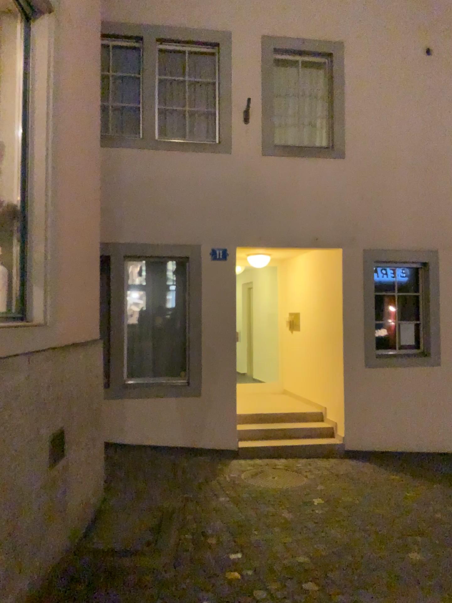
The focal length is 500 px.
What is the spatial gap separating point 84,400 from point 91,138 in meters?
2.18

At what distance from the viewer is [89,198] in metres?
4.28

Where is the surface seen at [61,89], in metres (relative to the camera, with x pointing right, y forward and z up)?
(-1.17, 3.61, 1.47)

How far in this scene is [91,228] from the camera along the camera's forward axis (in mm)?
4352

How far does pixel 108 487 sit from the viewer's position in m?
4.64

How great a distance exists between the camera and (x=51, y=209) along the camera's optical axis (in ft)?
10.5

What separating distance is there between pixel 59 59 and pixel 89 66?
28.5 inches

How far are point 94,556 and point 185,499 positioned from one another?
1236mm

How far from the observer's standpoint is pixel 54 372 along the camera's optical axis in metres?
3.17

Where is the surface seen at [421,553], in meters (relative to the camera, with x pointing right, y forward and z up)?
(1.37, 3.52, -1.81)

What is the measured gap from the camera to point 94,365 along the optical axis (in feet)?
14.5

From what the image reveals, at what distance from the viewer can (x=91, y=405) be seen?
4.28 meters

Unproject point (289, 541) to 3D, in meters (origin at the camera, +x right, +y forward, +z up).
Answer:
(0.46, 3.62, -1.77)

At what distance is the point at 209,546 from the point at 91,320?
2.01 m

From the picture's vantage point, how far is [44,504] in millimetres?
2922

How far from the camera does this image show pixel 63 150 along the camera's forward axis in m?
3.60

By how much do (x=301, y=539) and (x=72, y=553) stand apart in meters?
1.60
